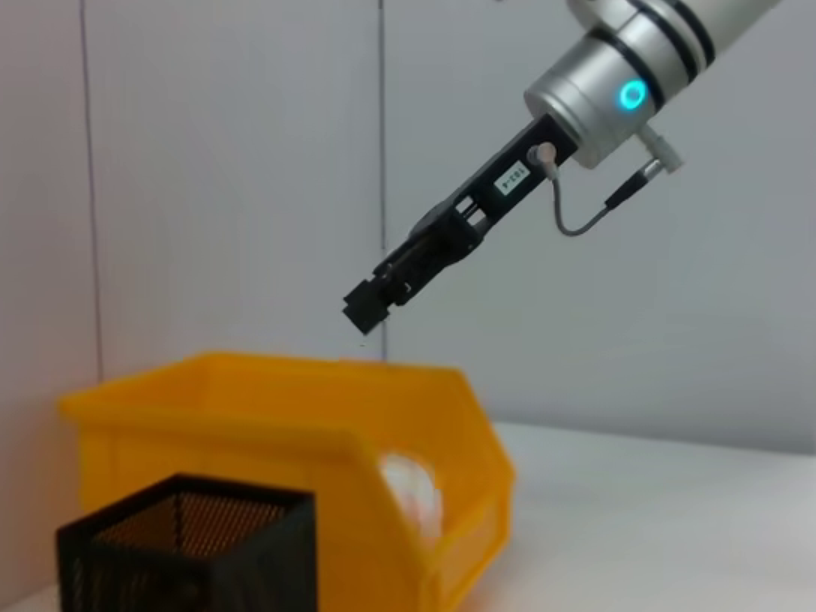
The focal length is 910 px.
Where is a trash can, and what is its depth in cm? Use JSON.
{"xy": [282, 423], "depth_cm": 44.3}
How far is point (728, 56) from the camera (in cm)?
78.2
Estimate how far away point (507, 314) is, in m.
0.885
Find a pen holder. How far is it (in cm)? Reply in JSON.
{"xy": [186, 557], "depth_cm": 31.4}
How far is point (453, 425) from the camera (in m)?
0.538
